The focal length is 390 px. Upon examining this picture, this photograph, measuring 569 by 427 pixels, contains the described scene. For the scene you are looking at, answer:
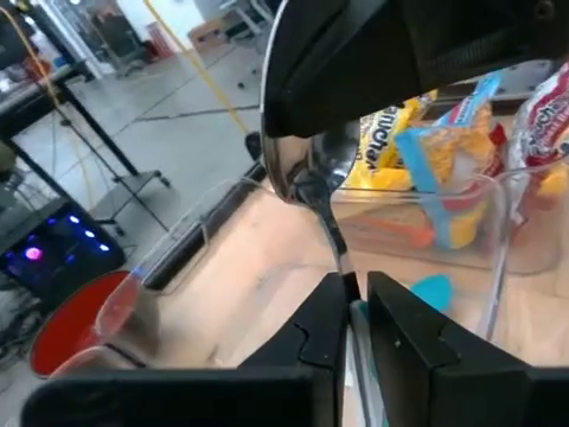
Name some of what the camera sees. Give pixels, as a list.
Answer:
- spoon (312,178)

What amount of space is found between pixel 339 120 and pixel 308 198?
2.4 cm

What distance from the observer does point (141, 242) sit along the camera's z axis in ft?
8.357

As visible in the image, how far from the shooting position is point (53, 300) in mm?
2222

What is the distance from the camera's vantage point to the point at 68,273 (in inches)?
89.73

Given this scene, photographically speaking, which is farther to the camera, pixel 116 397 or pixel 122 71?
pixel 122 71

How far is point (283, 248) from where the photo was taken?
1.389ft

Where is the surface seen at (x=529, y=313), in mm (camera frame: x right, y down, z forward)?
(167, 68, 247)

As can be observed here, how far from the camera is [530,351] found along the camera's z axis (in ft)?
0.749

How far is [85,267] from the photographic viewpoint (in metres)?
2.356

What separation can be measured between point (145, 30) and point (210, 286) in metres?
6.123

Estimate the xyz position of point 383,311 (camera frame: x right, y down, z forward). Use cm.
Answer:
(2.1, 2.1, 8.0)

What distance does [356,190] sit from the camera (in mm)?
303

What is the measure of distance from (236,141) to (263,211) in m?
2.743

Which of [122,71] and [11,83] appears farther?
[122,71]

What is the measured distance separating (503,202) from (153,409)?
287 mm

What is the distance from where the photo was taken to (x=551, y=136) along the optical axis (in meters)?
0.240

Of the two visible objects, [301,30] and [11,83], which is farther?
[11,83]
